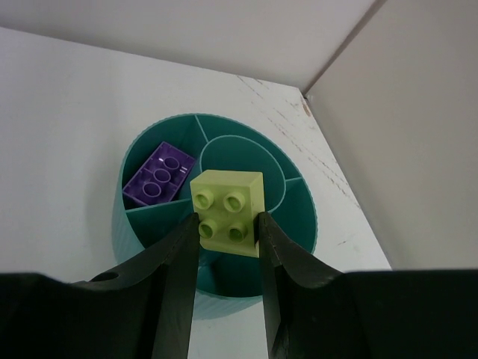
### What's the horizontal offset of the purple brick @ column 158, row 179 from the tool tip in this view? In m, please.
That's 0.054 m to the left.

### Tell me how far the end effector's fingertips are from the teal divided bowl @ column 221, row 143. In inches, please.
It's 2.9 in.

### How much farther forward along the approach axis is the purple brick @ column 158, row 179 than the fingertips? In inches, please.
2.3 in forward.

